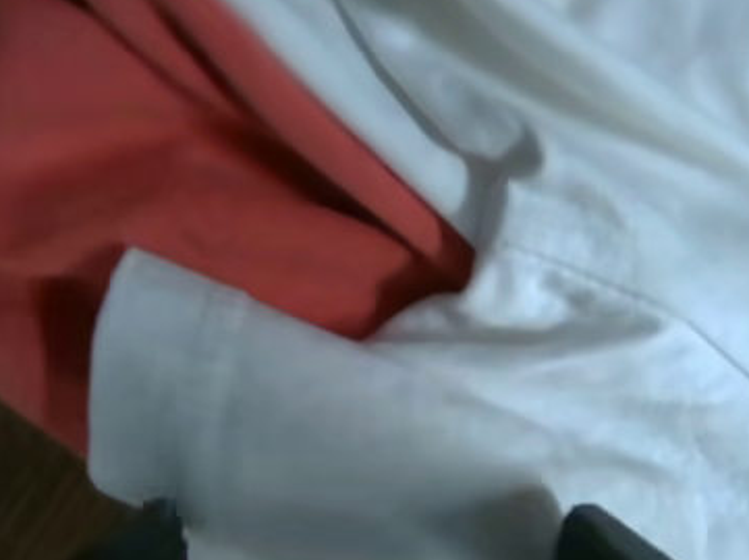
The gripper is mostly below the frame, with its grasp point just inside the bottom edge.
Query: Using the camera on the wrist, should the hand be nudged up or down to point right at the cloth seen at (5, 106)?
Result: up
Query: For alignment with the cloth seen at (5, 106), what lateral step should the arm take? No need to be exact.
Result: 2 inches left
